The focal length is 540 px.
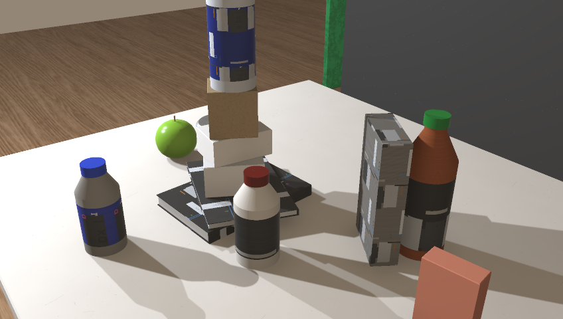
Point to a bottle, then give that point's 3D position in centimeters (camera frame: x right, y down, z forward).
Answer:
(257,220), at (-2.8, 7.1, 62.5)

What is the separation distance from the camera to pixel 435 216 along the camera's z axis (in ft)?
2.115

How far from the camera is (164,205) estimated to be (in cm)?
77.6

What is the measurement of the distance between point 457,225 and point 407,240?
116mm

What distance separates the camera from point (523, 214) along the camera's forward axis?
2.530ft

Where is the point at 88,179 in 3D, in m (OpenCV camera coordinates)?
(-0.230, 0.023, 0.641)

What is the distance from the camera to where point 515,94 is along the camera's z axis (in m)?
1.423

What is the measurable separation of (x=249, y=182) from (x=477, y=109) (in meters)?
1.100

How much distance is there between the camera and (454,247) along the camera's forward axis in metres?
0.700

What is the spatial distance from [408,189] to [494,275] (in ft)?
0.488

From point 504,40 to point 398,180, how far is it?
0.975m

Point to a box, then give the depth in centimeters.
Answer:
[383,187], 61.3 centimeters

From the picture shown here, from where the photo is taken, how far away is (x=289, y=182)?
81.6 cm

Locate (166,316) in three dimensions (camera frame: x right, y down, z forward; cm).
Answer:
(-12.5, 17.0, 58.5)

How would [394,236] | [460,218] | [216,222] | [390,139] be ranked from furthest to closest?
1. [460,218]
2. [216,222]
3. [394,236]
4. [390,139]

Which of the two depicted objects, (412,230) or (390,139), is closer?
(390,139)

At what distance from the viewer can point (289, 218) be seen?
0.758 m

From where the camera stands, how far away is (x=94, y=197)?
0.640m
